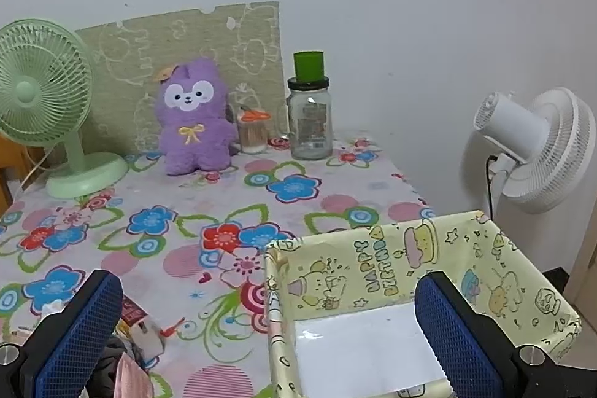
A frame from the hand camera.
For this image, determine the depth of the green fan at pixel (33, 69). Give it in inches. 19.0 inches
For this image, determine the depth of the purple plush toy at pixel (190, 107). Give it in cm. 64.9 centimeters
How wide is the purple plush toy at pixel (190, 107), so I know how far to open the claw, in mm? 122 millimeters
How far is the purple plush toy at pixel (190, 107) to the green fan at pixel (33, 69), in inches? 11.1 inches
